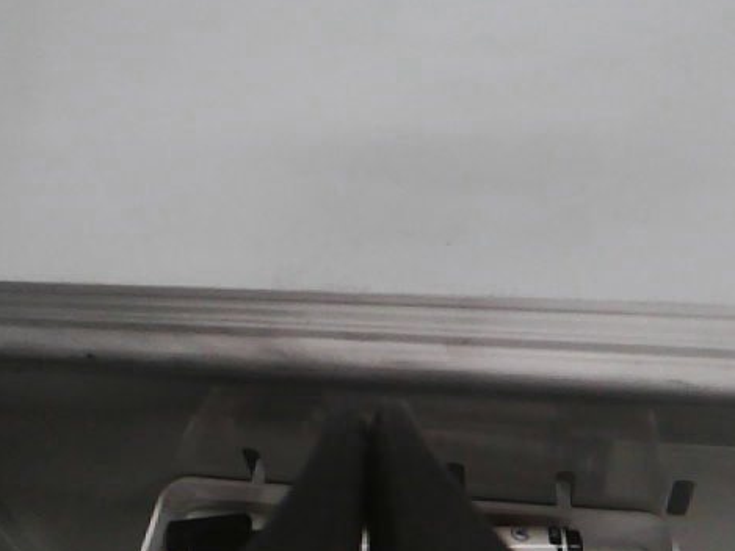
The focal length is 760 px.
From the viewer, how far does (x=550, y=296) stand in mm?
172

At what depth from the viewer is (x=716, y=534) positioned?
273 millimetres

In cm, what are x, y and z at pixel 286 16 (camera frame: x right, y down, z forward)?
(-2.0, -6.3, 18.5)

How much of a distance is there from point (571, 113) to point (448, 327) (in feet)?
0.183

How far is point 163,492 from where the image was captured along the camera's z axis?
0.319m

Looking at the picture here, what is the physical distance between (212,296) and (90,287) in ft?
0.106

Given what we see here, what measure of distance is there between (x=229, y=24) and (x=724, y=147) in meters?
0.118

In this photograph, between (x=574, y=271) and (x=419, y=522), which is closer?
(x=419, y=522)

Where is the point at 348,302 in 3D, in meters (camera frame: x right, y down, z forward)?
(-0.004, 0.006, 0.181)

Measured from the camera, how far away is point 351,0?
0.597ft

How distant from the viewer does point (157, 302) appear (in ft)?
0.623

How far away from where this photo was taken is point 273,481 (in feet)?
1.020

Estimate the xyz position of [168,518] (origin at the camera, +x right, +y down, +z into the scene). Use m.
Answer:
(-0.081, 0.099, 0.320)

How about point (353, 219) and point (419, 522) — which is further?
point (353, 219)

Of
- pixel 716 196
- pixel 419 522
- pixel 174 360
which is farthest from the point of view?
pixel 174 360

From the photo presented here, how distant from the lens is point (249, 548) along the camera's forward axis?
7.8cm

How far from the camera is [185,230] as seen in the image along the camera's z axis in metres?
0.190

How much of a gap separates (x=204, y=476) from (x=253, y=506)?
0.024 meters

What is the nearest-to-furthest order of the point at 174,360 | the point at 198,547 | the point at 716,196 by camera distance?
the point at 716,196 < the point at 174,360 < the point at 198,547

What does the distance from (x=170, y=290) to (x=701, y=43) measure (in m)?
0.135

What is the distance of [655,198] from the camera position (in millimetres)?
167

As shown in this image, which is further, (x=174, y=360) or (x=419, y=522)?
(x=174, y=360)

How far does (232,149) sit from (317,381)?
0.060m
